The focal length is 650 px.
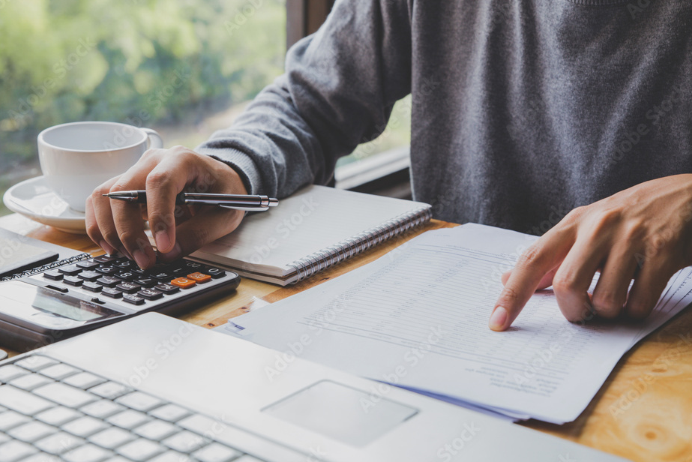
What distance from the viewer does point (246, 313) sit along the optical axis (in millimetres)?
570

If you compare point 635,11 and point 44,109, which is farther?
point 44,109

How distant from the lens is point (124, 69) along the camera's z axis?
1285 mm

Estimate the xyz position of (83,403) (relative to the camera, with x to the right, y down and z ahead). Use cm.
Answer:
(-16, 10, 39)

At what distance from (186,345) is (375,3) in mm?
749

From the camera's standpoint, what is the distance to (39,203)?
811 mm

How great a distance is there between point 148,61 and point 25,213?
654 mm

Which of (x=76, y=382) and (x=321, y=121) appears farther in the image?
(x=321, y=121)

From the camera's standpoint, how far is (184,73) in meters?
1.40

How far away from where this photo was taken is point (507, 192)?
41.0 inches

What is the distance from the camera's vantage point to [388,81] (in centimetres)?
110

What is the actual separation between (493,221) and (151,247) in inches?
23.3

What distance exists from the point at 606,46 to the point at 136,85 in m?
0.89

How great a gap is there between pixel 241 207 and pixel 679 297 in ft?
1.49

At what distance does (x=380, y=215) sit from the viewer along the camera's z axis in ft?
2.65

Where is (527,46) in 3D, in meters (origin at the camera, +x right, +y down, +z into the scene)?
(0.27, -0.27, 0.97)

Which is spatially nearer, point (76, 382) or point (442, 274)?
point (76, 382)

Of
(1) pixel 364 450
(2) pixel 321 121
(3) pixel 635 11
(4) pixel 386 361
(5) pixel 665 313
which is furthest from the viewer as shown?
(2) pixel 321 121

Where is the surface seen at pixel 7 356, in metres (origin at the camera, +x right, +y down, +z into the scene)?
(-0.25, 0.09, 0.48)

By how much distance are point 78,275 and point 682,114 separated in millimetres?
767

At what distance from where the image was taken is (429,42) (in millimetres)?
1044

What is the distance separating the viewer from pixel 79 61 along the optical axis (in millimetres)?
1194

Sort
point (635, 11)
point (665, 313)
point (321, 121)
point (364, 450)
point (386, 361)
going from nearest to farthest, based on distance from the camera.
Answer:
point (364, 450), point (386, 361), point (665, 313), point (635, 11), point (321, 121)
